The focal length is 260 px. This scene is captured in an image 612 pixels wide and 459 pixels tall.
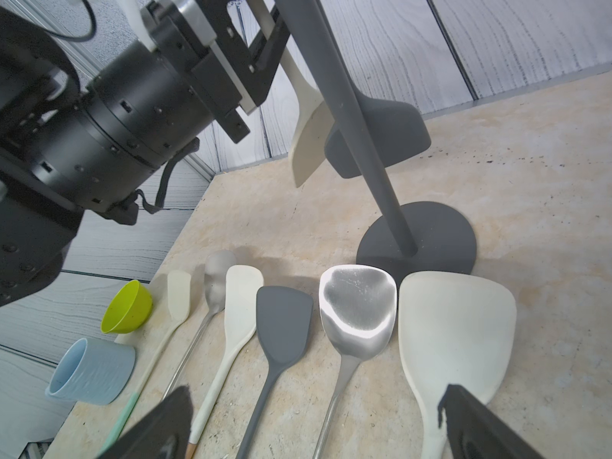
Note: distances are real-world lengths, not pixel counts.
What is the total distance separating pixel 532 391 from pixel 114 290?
31.85 inches

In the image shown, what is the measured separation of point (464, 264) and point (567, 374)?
0.109 meters

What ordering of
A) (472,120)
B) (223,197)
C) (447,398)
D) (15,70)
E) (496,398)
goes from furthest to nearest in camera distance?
(223,197) → (472,120) → (496,398) → (15,70) → (447,398)

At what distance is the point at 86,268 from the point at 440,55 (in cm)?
82.2

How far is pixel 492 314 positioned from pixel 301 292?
19.2 cm

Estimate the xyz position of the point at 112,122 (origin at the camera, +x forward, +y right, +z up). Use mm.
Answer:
(157, -110, 57)

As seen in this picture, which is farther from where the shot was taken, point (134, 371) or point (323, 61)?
point (134, 371)

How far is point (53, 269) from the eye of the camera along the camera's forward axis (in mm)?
191

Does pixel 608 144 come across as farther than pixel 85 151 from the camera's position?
Yes

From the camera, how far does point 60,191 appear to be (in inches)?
6.49

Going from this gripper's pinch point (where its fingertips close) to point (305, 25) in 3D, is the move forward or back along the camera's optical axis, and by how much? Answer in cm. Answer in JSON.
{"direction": "forward", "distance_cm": 4.8}

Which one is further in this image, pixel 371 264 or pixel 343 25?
pixel 343 25

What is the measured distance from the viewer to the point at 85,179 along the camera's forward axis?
0.550ft

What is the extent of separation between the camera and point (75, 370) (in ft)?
1.572

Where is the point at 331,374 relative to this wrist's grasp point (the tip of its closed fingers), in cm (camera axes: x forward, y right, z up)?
(18.4, 2.2, -9.5)

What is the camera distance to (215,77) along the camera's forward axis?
14.8 centimetres

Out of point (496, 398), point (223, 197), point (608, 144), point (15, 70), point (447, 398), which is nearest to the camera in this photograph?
point (447, 398)

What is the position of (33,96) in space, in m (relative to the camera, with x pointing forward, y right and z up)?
(0.151, -0.146, 0.066)

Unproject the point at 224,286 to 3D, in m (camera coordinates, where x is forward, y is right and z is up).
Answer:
(0.446, -0.139, -0.093)

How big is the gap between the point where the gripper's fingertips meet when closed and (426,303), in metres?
0.166

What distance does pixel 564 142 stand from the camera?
271mm

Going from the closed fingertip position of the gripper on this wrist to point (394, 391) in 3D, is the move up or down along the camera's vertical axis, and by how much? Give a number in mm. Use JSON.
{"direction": "down", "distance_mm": 88}

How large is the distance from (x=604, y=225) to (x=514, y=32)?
25.2 centimetres

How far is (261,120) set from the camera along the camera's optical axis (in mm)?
600

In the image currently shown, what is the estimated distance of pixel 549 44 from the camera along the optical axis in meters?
0.314

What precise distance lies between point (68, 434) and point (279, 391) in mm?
501

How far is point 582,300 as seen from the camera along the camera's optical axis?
19.3cm
